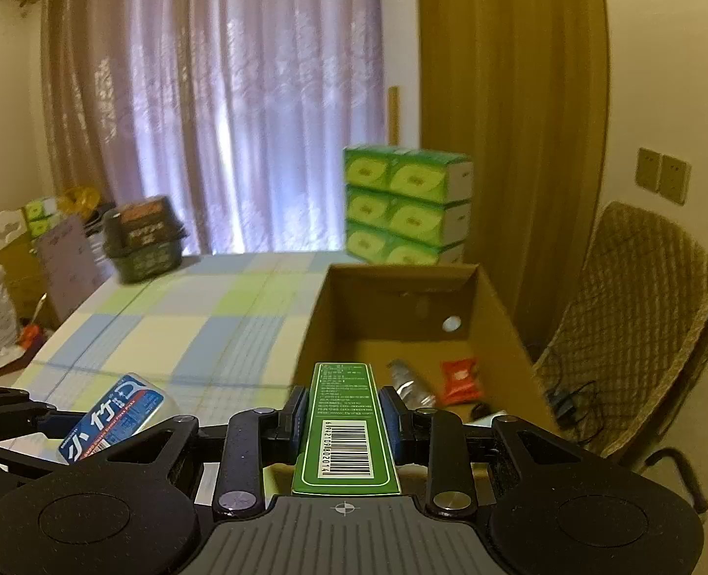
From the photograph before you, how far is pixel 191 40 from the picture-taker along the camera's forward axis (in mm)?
1259

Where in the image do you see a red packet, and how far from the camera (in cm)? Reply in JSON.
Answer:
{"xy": [460, 379], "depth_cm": 45.0}

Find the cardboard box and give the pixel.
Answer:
(325, 305)

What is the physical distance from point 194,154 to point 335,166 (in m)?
0.657

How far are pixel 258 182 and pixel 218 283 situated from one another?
102.8cm

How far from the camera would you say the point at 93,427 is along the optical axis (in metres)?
0.174

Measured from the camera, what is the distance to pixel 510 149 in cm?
76.4

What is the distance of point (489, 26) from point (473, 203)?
0.433 metres

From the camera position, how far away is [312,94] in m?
1.452

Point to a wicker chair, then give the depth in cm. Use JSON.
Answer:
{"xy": [640, 321], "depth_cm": 58.3}

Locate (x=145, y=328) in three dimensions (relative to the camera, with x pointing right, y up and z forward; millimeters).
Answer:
(-387, -73, 603)

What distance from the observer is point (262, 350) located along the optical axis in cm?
55.2

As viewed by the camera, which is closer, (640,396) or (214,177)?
(640,396)

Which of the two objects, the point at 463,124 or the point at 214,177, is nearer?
the point at 463,124

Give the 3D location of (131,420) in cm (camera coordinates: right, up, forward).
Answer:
(-13.2, -7.8, 17.9)

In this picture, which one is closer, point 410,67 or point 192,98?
point 410,67

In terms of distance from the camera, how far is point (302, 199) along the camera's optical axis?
1.684m

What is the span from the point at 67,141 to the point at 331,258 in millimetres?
1809

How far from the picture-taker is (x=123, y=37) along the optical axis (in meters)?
1.203

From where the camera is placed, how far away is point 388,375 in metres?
0.495
